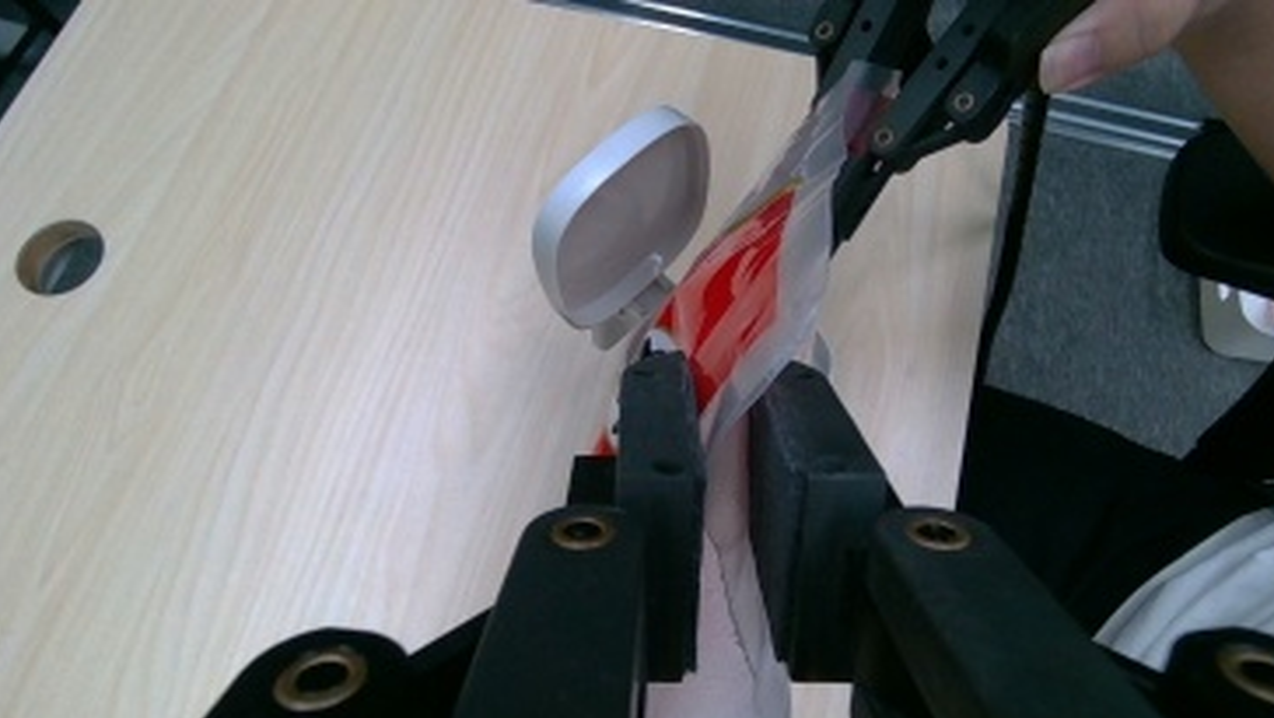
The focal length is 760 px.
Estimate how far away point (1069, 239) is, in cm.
111.8
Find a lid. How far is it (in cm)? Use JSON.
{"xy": [621, 215], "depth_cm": 25.6}
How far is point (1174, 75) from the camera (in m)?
1.204
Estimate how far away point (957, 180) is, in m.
0.441
